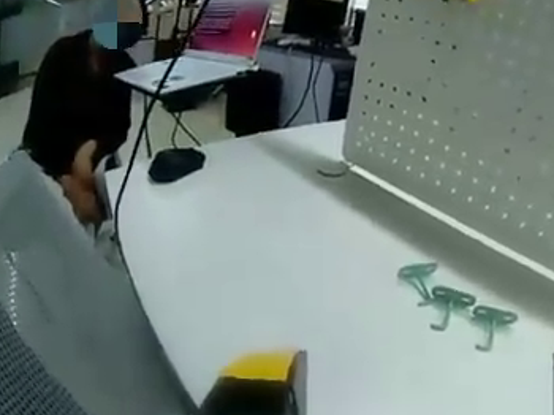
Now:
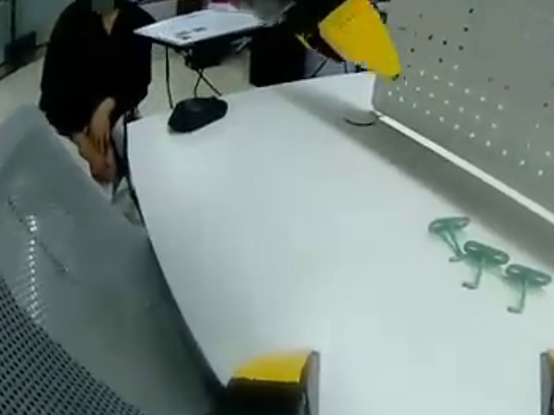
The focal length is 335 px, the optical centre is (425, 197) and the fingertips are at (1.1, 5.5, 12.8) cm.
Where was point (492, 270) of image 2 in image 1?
[460, 311]
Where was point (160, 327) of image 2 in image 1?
[146, 366]
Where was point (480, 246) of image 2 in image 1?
[447, 290]
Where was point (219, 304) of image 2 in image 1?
[201, 347]
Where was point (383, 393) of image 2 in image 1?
out of view
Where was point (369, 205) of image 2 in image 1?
[341, 254]
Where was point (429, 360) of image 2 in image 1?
[401, 397]
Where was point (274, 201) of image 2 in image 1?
[251, 252]
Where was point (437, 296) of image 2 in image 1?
[407, 339]
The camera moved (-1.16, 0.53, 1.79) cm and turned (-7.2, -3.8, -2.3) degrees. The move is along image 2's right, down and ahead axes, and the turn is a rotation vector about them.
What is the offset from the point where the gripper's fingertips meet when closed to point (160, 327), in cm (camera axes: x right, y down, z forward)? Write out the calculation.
In image 1: (146, 366)
Lens distortion: too large to triangulate
Estimated depth ≈ 17.4 cm
Right of the camera ≈ -19.4 cm
Down from the camera ≈ 9.5 cm
From the fingertips = (right, down, depth) - fingertips = (-19.4, 9.5, 17.4) - (1.1, 5.5, 12.8) = (-20.5, 4.0, 4.6) cm
If I closed now, would that point be between the fingertips? no
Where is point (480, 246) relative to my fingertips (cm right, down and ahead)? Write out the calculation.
In image 1: (447, 290)
Lens distortion: small
Without the rotation = (447, 290) rotated by (7.2, 3.8, 2.3) degrees = (466, 248)
Disparity in x = 466 - 480 = -14 px
Pixels from centre = 466 - 425 = 41 px
Depth = (focal length * move right - pixels from centre * move ahead) / disparity = (335 * (-1.16) - 41 * 1.79) / (-14) = (-388.6 - 73.39) / (-14) = -461.99 / (-14) = 33.0 cm
Right of the camera = (x - centre x) * depth / focal length = (480 - 425) * 33.0 / 335 = 5.4 cm
Down from the camera = (y - centre y) * depth / focal length = (246 - 197) * 33.0 / 335 = 4.8 cm
From the fingertips = (right, down, depth) - fingertips = (5.4, 4.8, 33.0) - (1.1, 5.5, 12.8) = (4.3, -0.7, 20.2) cm
If I closed now, would that point be between the fingertips? no
